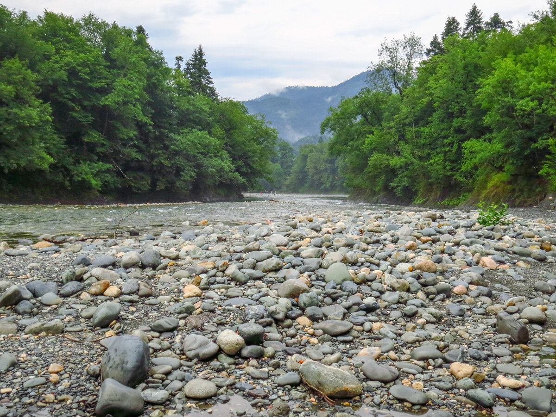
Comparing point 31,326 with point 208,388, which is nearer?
point 208,388

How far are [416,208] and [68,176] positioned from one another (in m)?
20.0

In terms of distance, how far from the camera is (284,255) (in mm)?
5129

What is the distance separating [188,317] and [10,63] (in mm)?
19044

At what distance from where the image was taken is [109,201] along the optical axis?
74.9 ft

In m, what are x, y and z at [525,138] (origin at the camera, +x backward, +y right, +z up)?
(-14.84, 10.53, 2.98)

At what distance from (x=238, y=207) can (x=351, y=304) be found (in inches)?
646

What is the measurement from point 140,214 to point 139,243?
24.5ft

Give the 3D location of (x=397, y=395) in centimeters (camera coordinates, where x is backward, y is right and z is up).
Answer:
(-231, 80, -125)

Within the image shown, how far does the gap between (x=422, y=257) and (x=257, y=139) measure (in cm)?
3909

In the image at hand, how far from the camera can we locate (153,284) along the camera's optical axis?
4.20 metres

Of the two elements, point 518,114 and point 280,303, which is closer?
point 280,303

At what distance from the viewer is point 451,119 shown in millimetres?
21812

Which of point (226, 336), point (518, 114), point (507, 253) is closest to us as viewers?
point (226, 336)

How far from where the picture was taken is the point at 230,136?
39.0 m

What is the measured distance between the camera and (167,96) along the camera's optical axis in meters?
30.2

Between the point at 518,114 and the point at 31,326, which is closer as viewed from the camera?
the point at 31,326

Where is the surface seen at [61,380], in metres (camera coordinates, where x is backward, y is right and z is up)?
(-2.38, -1.47, -1.17)

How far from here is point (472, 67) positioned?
20266 mm

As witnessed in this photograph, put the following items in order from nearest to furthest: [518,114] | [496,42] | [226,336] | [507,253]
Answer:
[226,336] → [507,253] → [518,114] → [496,42]

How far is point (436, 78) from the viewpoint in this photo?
22047 millimetres

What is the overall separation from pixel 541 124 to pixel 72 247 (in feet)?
56.2

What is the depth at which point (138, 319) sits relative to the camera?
3369mm
